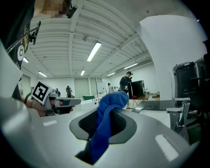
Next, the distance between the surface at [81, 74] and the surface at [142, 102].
Around 4.31 m
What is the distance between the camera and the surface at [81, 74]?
Around 3.95 m
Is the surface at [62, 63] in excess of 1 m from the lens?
Yes
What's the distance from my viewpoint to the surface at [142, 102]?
Around 0.62 m
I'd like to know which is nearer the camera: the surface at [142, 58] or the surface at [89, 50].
The surface at [89, 50]
